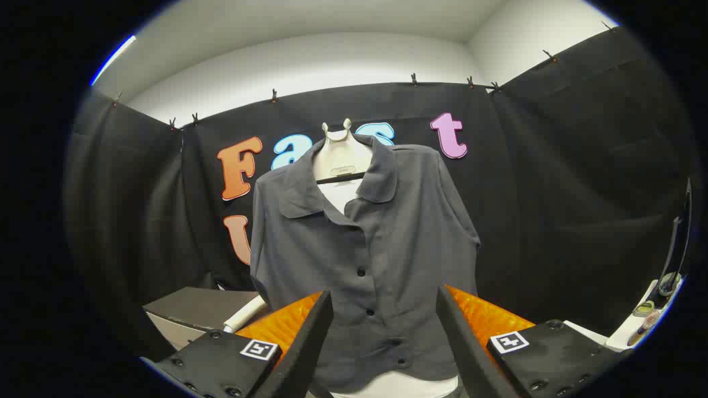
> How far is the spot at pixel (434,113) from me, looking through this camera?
43.3 inches
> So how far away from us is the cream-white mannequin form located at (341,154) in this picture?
18.4 inches
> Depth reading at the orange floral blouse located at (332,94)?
I can't answer that: there isn't an orange floral blouse in the photo.
